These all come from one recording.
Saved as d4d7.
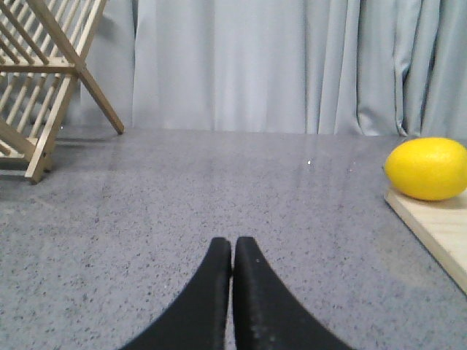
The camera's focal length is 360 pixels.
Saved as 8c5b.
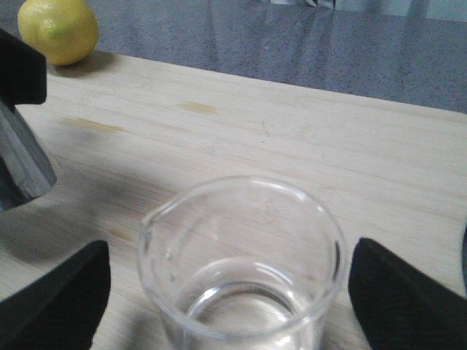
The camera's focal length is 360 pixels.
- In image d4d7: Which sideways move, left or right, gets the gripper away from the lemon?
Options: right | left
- left
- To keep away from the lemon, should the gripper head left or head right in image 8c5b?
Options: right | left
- right
